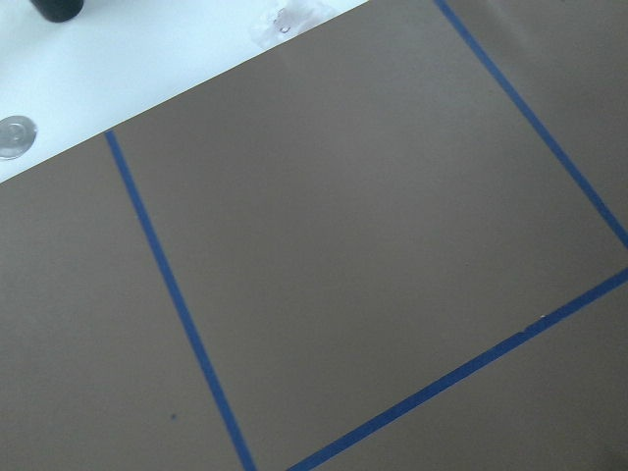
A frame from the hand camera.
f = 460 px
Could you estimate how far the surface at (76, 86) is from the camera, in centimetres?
about 49.6 cm
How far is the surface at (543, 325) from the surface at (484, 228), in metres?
about 0.100 m
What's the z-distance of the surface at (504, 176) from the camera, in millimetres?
about 445 mm
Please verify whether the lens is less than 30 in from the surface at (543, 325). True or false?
true
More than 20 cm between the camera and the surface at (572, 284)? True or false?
true
